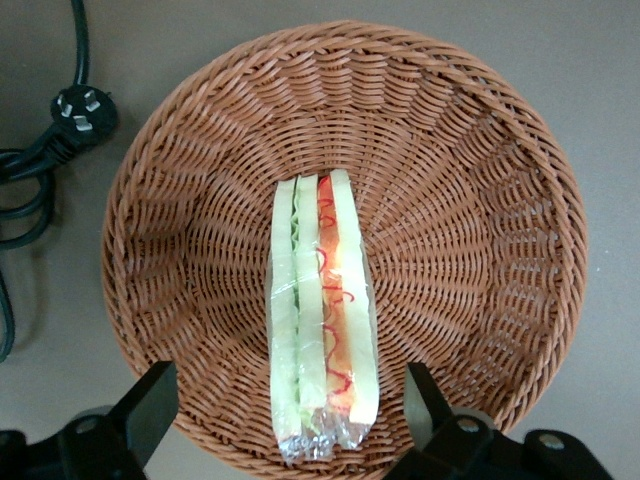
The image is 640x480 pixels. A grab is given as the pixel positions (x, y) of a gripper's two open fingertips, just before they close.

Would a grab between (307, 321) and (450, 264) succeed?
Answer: No

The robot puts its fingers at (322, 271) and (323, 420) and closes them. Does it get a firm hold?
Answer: No

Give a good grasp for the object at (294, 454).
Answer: [[242, 353], [404, 345]]

